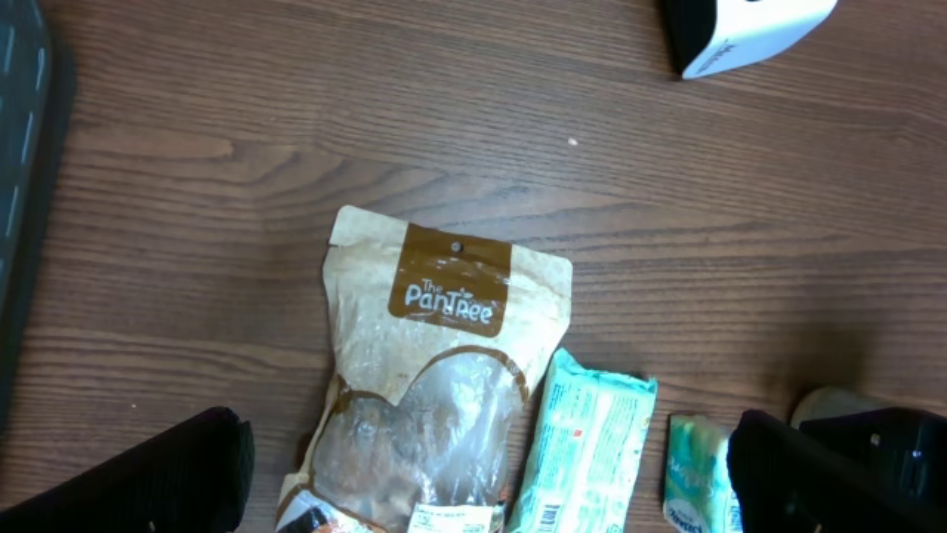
From the wrist camera view, how far is the teal packet seen at [597, 409] from the fingertips?
1) 45.9 centimeters
2) 32.5 centimeters
3) 23.0 centimeters
4) 16.3 centimeters

3

Where's the PanTree snack pouch seen at [452, 302] relative to the claw, left or right?
1) left
2) right

1

Determine the axial distance between the fingertips and the PanTree snack pouch seen at [452, 302].
1) 17.8 centimeters
2) 38.3 centimeters
3) 82.8 centimeters
4) 8.2 centimeters

1

